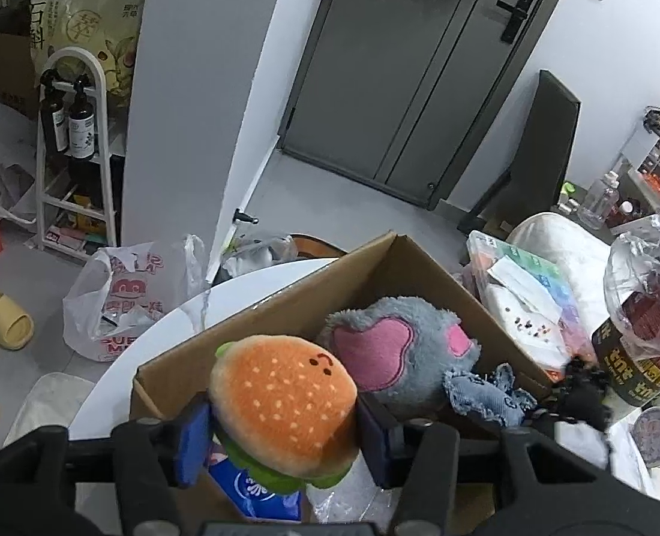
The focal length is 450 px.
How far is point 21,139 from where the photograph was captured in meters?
0.961

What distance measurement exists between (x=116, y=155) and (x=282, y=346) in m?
0.945

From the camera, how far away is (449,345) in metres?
0.255

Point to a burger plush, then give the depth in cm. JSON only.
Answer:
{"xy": [284, 405], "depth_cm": 12.6}

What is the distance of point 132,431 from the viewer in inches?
3.46

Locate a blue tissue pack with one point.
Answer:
(254, 492)

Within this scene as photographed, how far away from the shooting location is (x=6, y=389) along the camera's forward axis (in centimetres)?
79.7

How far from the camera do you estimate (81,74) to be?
0.747 m

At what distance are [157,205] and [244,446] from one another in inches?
38.21

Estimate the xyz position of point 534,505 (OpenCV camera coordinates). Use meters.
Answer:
(0.036, 0.039, 0.062)

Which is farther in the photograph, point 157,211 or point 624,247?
point 157,211

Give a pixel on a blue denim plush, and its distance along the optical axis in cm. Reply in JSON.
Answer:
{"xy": [486, 393], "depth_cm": 22.7}

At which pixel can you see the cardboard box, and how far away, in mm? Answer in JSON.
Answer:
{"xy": [417, 261], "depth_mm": 293}

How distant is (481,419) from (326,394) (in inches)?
4.96

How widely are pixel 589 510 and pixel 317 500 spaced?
0.190 metres

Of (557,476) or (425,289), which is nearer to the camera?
(557,476)

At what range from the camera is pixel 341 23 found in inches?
59.37

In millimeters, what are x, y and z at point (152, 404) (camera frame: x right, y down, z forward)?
(-68, 53, 157)

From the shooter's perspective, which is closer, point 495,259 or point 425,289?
point 425,289

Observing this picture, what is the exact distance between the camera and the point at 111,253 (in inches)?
34.09

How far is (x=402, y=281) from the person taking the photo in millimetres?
304

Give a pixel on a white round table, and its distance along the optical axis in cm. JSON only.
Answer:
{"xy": [172, 327], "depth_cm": 30.1}
